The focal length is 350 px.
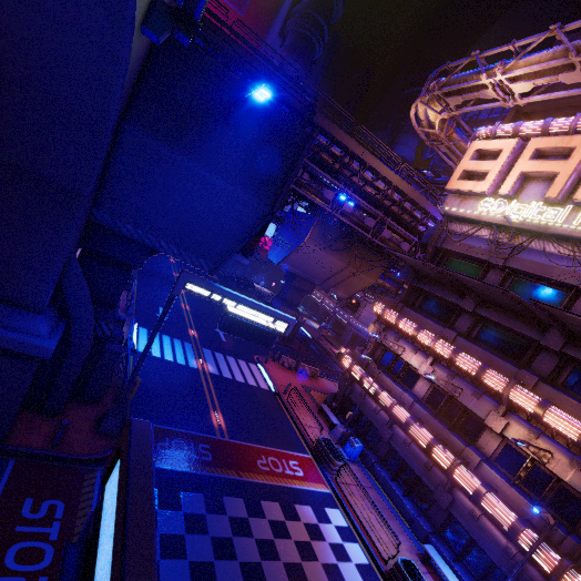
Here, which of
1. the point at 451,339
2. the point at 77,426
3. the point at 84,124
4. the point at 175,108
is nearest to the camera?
the point at 84,124

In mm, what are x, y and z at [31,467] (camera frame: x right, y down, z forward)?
(-8352, 5736, 11114)

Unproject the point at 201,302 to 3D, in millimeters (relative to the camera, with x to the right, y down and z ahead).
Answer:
(-9819, 1440, 39021)

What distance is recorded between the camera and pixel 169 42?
9.80m

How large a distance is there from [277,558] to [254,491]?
3.07 m

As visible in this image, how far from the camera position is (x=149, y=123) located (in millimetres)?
10162

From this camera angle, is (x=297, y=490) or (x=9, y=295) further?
(x=297, y=490)

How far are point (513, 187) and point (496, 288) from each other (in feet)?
25.6

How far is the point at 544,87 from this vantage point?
20.9 metres

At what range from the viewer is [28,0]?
643 cm

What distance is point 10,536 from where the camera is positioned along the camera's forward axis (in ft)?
29.5

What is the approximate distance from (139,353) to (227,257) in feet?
36.3

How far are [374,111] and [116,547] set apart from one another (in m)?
84.5

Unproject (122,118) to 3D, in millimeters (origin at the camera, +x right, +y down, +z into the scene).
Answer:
(-4519, -4583, 9909)

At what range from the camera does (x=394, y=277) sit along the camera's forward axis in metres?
42.2

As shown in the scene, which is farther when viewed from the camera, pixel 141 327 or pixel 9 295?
pixel 141 327

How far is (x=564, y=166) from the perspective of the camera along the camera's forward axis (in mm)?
17708

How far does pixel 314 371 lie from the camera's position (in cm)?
3339

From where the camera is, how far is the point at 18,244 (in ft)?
33.2

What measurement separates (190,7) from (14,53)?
13.6 ft

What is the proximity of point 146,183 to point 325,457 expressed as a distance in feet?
54.3

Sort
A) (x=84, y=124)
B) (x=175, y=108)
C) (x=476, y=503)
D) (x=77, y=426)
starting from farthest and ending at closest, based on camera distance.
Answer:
(x=476, y=503), (x=77, y=426), (x=175, y=108), (x=84, y=124)

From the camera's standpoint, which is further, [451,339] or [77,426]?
[451,339]
